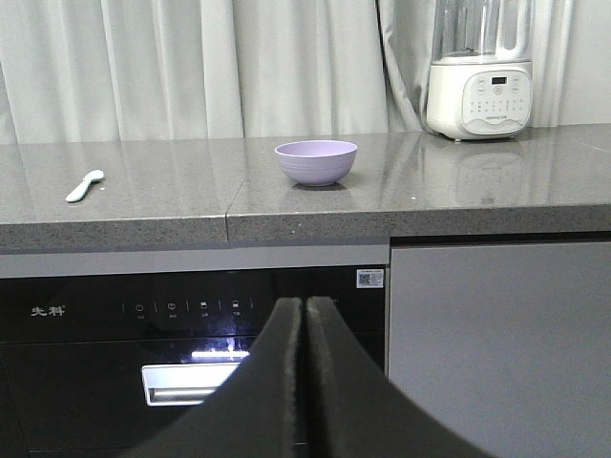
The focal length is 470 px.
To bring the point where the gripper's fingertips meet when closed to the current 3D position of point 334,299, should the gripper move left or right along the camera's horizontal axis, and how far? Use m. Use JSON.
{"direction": "right", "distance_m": 0.044}

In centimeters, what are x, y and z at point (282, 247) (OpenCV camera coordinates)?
(-3.2, 4.8, 67.4)

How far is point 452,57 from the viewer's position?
3.487ft

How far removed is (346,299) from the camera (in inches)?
27.87

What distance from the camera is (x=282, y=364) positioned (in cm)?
8.5

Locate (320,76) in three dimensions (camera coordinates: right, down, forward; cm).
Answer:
(3.9, -35.1, 122.2)

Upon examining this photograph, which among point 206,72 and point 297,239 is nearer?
point 297,239

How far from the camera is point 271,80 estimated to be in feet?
4.034

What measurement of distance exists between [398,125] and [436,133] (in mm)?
111

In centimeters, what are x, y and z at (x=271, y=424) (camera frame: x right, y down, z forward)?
(-0.5, 2.9, 6.6)

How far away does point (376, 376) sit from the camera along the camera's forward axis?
0.083 metres

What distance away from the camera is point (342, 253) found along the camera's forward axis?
0.681 metres

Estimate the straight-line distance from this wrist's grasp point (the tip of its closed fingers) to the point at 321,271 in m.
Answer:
0.575

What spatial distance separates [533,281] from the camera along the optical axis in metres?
0.683

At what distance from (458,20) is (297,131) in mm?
467

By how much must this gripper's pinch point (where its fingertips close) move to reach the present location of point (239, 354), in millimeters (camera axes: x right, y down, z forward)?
(-102, 188, 620)

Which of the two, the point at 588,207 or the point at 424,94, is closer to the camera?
the point at 588,207

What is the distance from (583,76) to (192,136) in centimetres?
100.4

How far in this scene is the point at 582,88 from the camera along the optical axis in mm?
1209

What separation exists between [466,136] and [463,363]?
528 millimetres

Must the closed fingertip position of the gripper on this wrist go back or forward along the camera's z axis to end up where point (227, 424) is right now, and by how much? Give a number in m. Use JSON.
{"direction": "back", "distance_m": 0.054}

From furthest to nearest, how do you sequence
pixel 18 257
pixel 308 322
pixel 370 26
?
pixel 370 26 > pixel 18 257 > pixel 308 322

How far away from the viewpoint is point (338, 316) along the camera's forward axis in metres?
0.105

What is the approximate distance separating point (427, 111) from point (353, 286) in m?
0.640

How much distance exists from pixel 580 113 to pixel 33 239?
1253mm

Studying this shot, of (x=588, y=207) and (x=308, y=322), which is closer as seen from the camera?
(x=308, y=322)

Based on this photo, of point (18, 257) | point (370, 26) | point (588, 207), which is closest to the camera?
point (588, 207)
